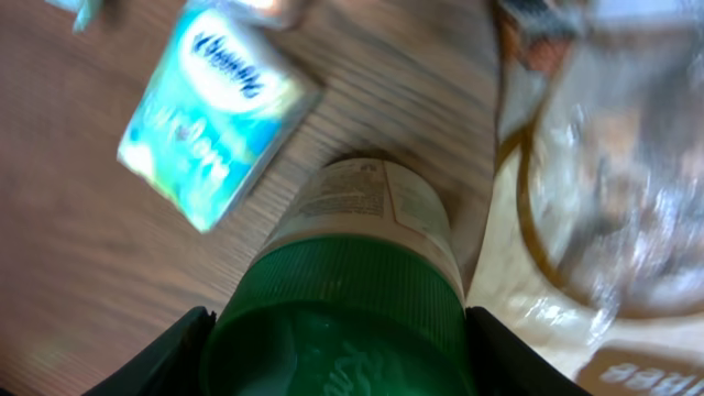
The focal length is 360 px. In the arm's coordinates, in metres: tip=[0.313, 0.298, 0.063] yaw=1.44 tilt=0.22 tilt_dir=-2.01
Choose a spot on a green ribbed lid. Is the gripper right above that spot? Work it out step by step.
Green ribbed lid: pixel (353, 274)
Where the gripper would land: (382, 220)
Gap right in the image ≈ 0.004 m
Gap up in the image ≈ 0.025 m (measured parallel to the ground, though from here the point appears below the landing spot)
Image right, in the arm's axes = (cos(yaw), sin(yaw)) = (cos(1.44), sin(1.44)) = (0.130, 0.991)
Image up, in the arm's axes = (-sin(yaw), cos(yaw)) = (-0.991, 0.130)
Move = gap right × image right + gap up × image up = 0.004 × (0.130, 0.991) + 0.025 × (-0.991, 0.130) = (-0.024, 0.007) m
Goal = tip + move = (0.313, 0.298) + (-0.024, 0.007) = (0.289, 0.305) m
Length of the move = √((-0.024)² + 0.007²) = 0.025 m
Lined up (within 0.02 m)? 0.025 ≥ 0.02, so no
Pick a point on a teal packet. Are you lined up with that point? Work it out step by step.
Teal packet: pixel (228, 99)
Where the gripper would land: (382, 220)
Gap right in the image ≈ -0.052 m
Gap up in the image ≈ 0.054 m
Image right, in the arm's axes = (cos(yaw), sin(yaw)) = (cos(1.44), sin(1.44)) = (0.130, 0.991)
Image up, in the arm's axes = (-sin(yaw), cos(yaw)) = (-0.991, 0.130)
Move = gap right × image right + gap up × image up = -0.052 × (0.130, 0.991) + 0.054 × (-0.991, 0.130) = (-0.060, -0.045) m
Goal = tip + move = (0.313, 0.298) + (-0.060, -0.045) = (0.253, 0.253) m
Length of the move = √((-0.060)² + (-0.045)²) = 0.075 m
Lined up (within 0.02 m)? 0.075 ≥ 0.02, so no
